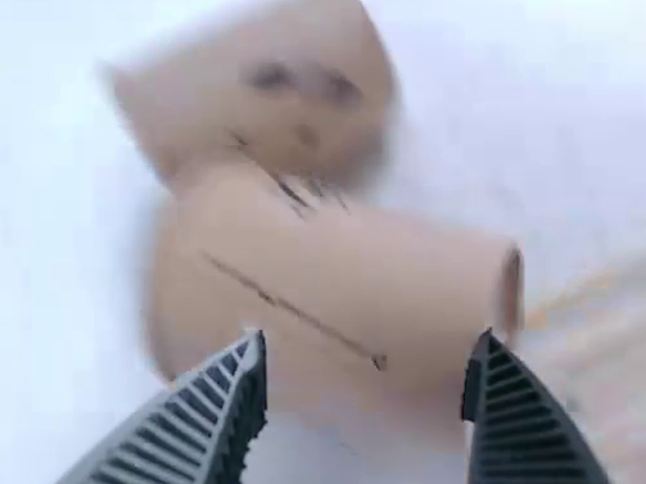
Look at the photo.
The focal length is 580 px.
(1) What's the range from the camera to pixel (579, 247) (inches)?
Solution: It's 7.5 in away.
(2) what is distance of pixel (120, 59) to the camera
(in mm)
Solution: I'd estimate 311 mm.
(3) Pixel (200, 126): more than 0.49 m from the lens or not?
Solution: no
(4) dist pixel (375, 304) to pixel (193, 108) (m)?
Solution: Just about 0.103 m.
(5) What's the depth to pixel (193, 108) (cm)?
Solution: I'd say 20.1 cm.
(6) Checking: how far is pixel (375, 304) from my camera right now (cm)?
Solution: Somewhere near 14.4 cm.
